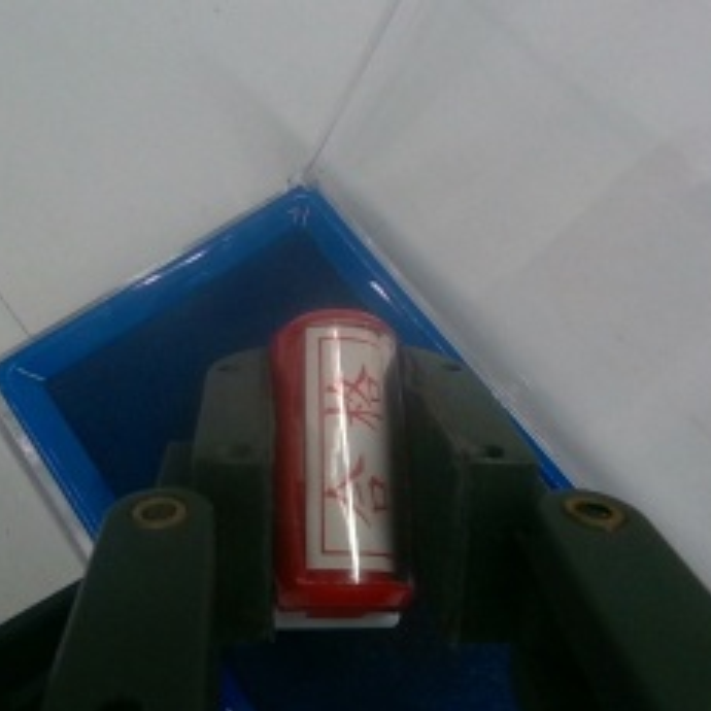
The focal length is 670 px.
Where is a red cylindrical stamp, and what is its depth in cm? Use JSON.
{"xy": [341, 579], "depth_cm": 8.9}
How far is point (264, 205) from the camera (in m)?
0.152
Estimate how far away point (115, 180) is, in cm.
17.3
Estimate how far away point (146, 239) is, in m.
0.167
